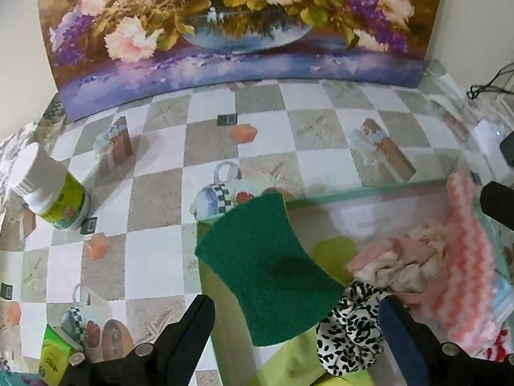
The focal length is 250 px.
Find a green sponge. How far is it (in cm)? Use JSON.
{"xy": [251, 248], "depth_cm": 17.3}
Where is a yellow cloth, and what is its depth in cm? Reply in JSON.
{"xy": [292, 369], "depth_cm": 17.0}
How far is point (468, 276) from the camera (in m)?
0.187
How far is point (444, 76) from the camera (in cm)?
38.3
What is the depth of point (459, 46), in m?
0.349
